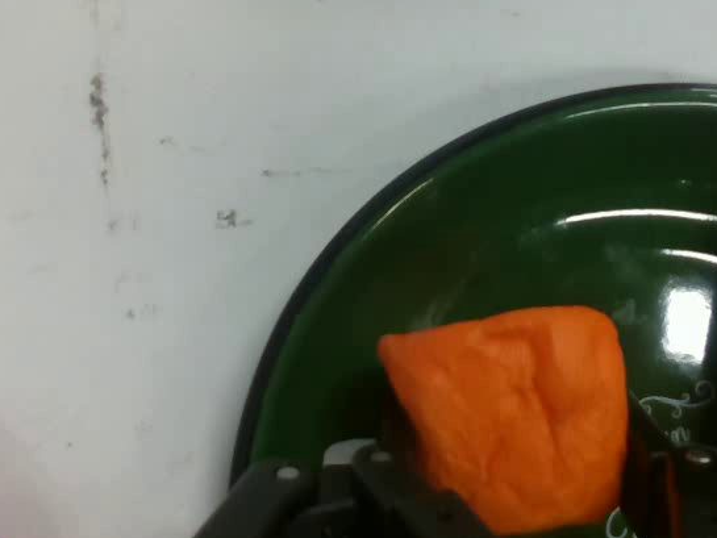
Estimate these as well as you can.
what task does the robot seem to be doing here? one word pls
Grasping
How far do you reckon the plate at (479, 230) is from the chunk at (520, 401)? Measure in meters. Roughly is fine.
0.07 meters
How much distance separates the camera from the spot at pixel (67, 280)? Measure in meters. Roughly is fine.
0.24 meters
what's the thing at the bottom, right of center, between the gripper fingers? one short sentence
It's a soft-looking orange block-shaped object.
the chunk at (520, 401) vs the plate at (479, 230), which is further away
the plate
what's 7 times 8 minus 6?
It's 50
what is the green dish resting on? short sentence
The green dish is on a scuffed white surface.
